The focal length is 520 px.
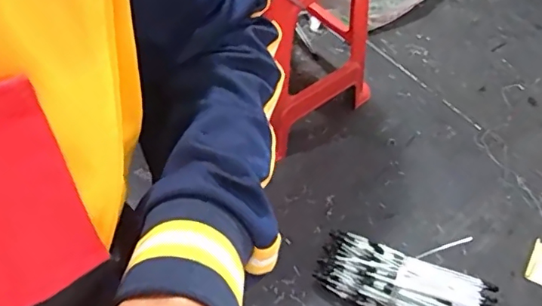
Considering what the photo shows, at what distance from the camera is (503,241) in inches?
42.99

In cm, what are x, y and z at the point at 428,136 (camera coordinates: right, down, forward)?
(38.3, -4.3, 125.9)

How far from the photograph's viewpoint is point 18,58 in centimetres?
15.5

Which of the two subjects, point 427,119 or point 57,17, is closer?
point 57,17

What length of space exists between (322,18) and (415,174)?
44.1cm

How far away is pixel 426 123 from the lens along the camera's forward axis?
4.190 ft

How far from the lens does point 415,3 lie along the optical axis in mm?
1512

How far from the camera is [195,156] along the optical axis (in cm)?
27.2

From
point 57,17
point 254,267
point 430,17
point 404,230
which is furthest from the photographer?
point 430,17

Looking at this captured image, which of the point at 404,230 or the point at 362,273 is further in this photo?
the point at 404,230

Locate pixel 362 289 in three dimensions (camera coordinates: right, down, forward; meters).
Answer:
(0.171, 0.248, 0.990)

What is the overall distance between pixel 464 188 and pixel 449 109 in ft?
0.745

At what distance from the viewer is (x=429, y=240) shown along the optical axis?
1100mm

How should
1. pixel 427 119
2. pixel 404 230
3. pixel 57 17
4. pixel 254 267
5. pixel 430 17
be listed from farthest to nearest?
pixel 430 17, pixel 427 119, pixel 404 230, pixel 254 267, pixel 57 17

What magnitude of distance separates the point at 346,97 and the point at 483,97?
0.360m

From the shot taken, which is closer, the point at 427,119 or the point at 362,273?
the point at 362,273

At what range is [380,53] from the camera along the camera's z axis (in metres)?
1.422

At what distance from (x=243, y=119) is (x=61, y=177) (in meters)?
0.137

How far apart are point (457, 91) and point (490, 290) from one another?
22.71 inches

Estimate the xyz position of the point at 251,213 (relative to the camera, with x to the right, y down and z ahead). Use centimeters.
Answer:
(-0.9, 2.9, 26.0)

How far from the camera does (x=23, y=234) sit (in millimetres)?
179

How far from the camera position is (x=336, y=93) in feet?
4.089

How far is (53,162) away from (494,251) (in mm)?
1072
